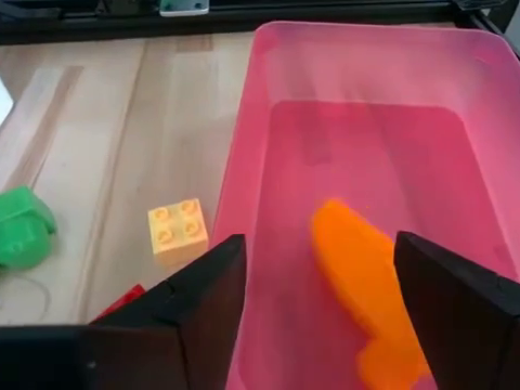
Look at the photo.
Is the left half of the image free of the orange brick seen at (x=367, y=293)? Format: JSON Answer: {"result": "yes"}
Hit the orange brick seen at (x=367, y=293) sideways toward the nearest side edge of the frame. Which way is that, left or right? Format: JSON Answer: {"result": "right"}
